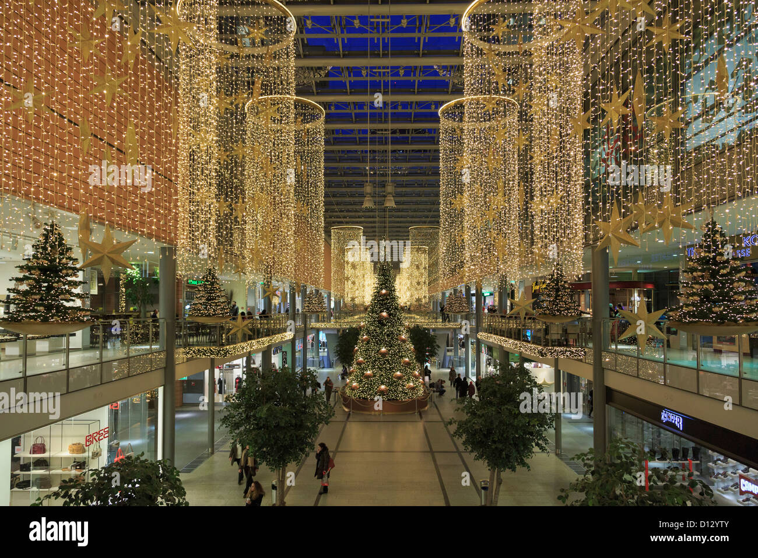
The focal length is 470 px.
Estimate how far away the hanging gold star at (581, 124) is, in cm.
599.6
